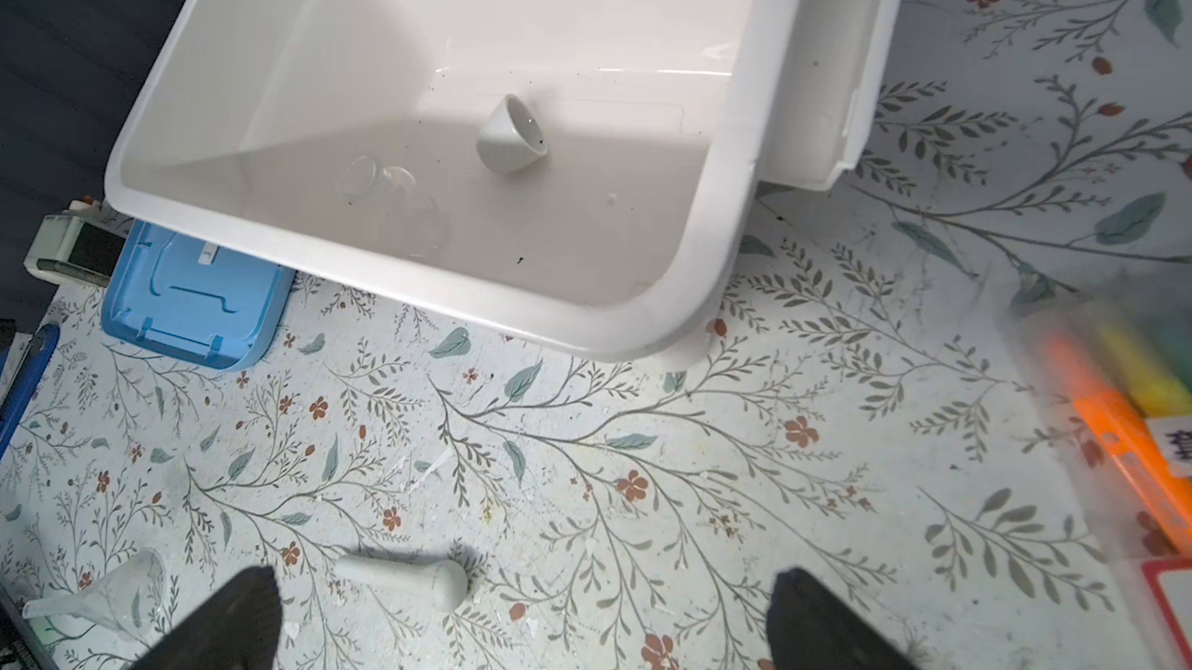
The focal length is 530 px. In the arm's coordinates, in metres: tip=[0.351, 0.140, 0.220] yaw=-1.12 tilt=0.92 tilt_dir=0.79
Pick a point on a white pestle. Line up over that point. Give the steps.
White pestle: pixel (435, 581)
Going straight down, the gripper lands at: (677, 547)
Offset right in the image ≈ -0.134 m
Offset up in the image ≈ -0.016 m
Image right, in the arm's axes = (cos(yaw), sin(yaw)) = (cos(-1.12), sin(-1.12)) = (0.436, -0.900)
Image up, in the arm's axes = (-sin(yaw), cos(yaw)) = (0.900, 0.436)
Move = offset right * image right + offset up * image up = -0.134 * (0.436, -0.900) + (-0.016) * (0.900, 0.436) = (-0.073, 0.114) m
Goal = tip + move = (0.351, 0.140) + (-0.073, 0.114) = (0.278, 0.254) m
Length of the move = sqrt((-0.073)^2 + 0.114^2) = 0.135 m
Lined up already (within 0.02 m)? 0.135 >= 0.02, so no
